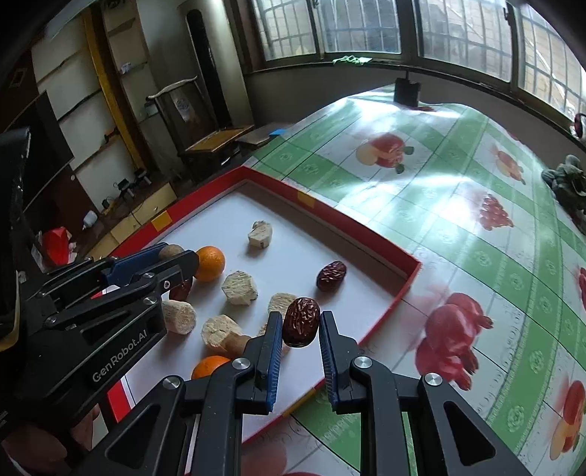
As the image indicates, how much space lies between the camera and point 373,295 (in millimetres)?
179

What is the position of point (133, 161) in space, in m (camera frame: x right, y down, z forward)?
(-1.312, -0.670, 1.496)

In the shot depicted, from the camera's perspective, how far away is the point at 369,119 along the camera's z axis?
0.360 m

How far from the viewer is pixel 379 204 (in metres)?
0.266

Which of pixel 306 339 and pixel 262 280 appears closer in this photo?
pixel 306 339

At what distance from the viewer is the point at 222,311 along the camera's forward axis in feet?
0.604

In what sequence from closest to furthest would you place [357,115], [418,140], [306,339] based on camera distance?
[306,339]
[418,140]
[357,115]

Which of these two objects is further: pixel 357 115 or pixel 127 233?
pixel 127 233

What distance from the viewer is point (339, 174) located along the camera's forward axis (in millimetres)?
312

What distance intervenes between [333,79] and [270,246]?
1.492 meters

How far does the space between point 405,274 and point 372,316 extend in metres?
0.049

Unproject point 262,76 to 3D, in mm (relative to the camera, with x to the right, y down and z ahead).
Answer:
(-257, -1345, 1554)

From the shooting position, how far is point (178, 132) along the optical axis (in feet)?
4.604

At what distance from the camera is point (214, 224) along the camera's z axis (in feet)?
0.895

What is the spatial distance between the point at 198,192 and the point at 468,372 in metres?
0.353

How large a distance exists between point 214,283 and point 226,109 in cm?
179.8

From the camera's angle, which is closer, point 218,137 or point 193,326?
point 193,326

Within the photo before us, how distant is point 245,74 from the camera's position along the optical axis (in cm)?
160.0

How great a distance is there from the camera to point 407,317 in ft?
0.532

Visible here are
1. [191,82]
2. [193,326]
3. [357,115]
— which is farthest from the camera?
[191,82]

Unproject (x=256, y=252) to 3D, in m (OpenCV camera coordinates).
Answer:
(-0.036, 0.014, 0.228)

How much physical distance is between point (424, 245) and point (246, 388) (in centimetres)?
21.4

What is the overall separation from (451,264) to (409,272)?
59mm
